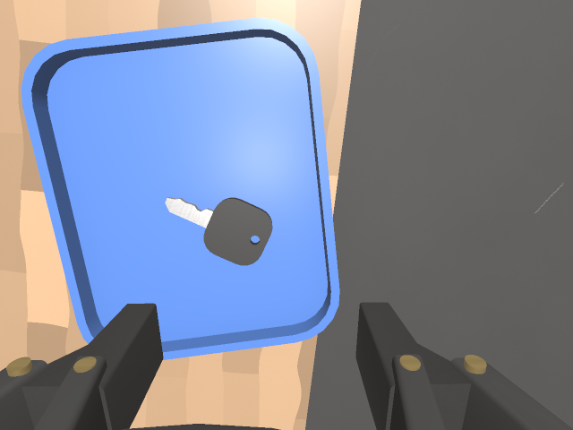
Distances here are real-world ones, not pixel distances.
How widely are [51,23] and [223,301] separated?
0.422 feet

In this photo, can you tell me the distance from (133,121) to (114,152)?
15 mm

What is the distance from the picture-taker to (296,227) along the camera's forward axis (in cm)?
14.6

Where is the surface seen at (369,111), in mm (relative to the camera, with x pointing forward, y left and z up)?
(142, -34, 43)

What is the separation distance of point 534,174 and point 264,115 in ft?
0.394

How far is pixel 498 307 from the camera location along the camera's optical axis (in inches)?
6.34

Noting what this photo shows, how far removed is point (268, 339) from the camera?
145 mm

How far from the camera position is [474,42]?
0.139m

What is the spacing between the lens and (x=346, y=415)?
0.551 feet

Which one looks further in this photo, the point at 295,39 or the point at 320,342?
the point at 320,342

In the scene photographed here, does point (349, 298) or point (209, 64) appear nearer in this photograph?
point (209, 64)

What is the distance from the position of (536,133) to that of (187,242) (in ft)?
0.514

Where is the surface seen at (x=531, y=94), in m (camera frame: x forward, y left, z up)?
(0.144, -0.103, 0.051)

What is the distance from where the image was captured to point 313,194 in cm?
14.4

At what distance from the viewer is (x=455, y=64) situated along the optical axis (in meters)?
0.140

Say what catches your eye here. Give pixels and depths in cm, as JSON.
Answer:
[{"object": "tray", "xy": [197, 150], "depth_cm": 13.8}, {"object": "key", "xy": [228, 227], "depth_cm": 14.1}]

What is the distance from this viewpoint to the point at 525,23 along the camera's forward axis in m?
0.139
